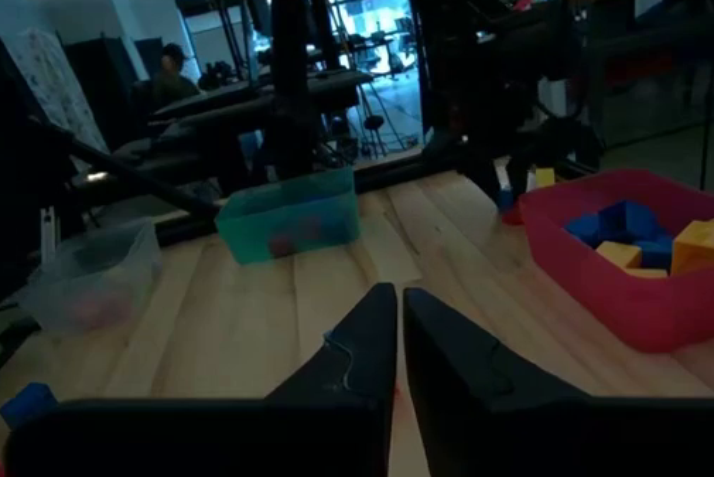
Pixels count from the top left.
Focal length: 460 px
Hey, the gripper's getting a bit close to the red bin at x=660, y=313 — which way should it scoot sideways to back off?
left
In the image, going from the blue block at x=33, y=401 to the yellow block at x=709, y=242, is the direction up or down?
up
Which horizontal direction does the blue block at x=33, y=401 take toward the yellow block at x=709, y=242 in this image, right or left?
right
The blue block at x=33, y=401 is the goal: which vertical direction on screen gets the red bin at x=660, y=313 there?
down
